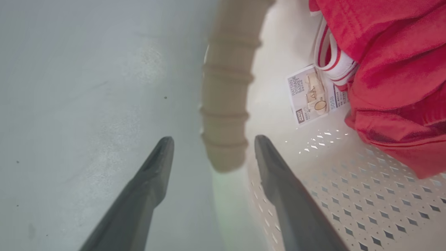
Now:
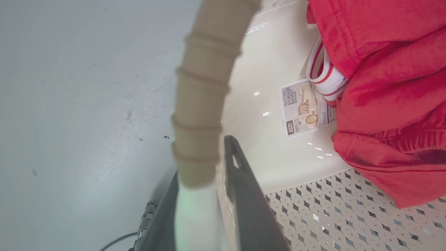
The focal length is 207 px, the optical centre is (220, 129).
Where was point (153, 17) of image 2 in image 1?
[40, 21]
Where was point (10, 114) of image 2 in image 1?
out of view
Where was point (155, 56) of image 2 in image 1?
[67, 107]
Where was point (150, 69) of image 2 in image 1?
[63, 134]
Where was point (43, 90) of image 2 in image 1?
out of view
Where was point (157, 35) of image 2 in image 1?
[59, 61]
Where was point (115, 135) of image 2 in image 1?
out of view
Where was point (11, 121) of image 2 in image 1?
out of view
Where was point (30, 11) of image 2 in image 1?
out of view
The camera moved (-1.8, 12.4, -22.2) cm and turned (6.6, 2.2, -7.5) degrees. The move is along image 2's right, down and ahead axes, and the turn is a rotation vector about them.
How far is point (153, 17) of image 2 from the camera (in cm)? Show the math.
Match in image 1: (40, 21)
Lens distortion: too large to triangulate
Estimated depth ≈ 39.4 cm
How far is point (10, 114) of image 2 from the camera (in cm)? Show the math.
Match in image 1: out of view, so can't triangulate
Estimated depth ≈ 39.4 cm
